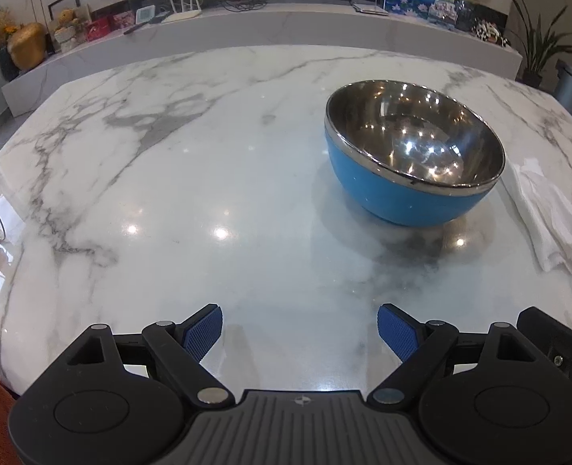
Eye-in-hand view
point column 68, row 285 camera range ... 18.9 cm.
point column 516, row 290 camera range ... 17.3 cm.
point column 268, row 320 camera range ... 17.4 cm.
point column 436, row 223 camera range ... 17.3 cm.
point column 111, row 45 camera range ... 119.0 cm.
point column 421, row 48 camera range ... 115.7 cm.
